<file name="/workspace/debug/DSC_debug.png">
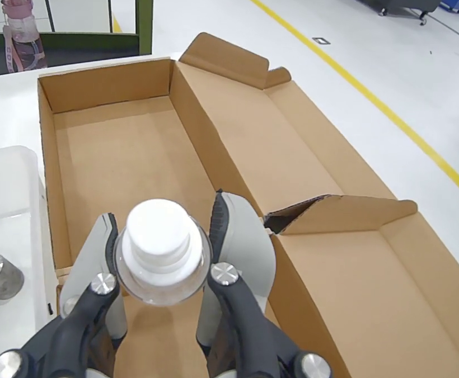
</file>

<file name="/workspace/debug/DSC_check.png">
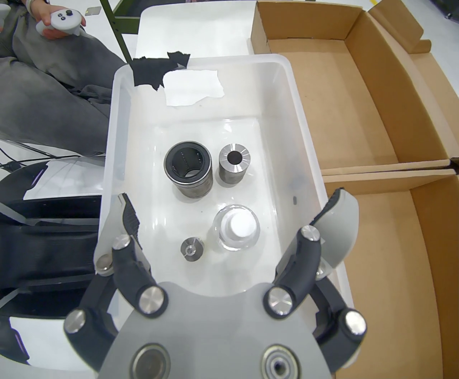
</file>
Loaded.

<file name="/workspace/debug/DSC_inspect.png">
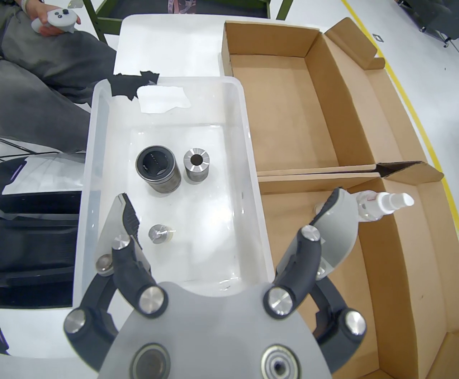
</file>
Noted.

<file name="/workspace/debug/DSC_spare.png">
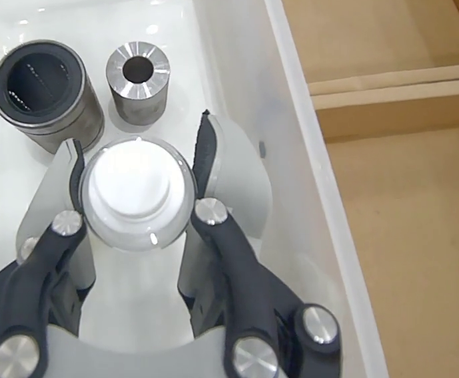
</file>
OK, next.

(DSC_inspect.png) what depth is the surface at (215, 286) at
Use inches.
Approx. 10.0 inches.
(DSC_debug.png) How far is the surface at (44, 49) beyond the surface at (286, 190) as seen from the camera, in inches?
Approx. 18.7 inches.
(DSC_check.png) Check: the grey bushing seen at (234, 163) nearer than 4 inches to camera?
Nope.
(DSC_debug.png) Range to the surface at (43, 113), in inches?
Approx. 13.0 inches.
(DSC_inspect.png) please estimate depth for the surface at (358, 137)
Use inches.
Approx. 11.2 inches.
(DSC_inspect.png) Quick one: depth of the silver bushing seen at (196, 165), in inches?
Approx. 10.5 inches.
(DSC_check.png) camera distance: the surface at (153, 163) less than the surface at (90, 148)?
Yep.
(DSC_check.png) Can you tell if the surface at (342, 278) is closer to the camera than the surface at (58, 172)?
Yep.
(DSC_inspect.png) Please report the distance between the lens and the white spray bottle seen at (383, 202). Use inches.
Approx. 7.3 inches.
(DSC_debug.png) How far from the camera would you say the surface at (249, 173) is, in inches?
Approx. 12.8 inches.
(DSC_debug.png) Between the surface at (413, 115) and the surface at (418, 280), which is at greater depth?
The surface at (413, 115).
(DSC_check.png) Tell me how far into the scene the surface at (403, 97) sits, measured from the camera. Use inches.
Approx. 9.5 inches.
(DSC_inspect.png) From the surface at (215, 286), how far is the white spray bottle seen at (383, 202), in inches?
Approx. 9.7 inches.
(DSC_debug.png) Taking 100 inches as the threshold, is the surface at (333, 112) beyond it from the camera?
Nope.
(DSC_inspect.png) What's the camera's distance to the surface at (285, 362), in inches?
Approx. 1.7 inches.
